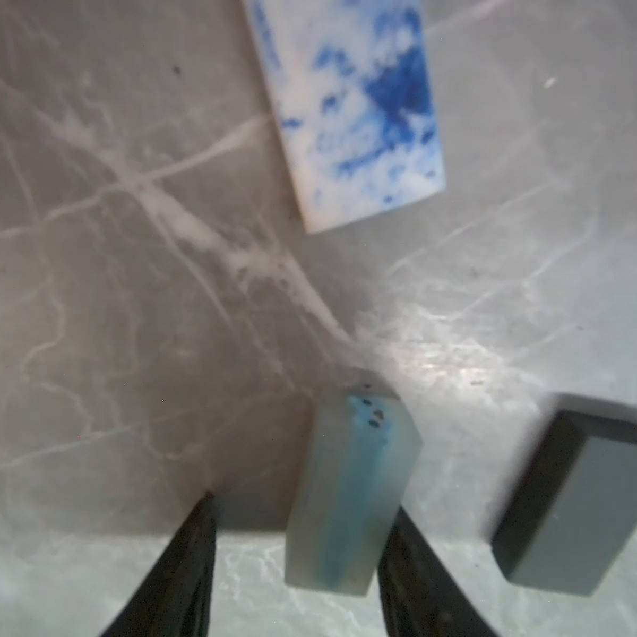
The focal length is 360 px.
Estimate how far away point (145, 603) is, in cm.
6.2
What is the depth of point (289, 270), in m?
0.074
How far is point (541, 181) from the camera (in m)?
0.069
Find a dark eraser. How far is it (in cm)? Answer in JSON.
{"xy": [602, 465], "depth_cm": 8.0}
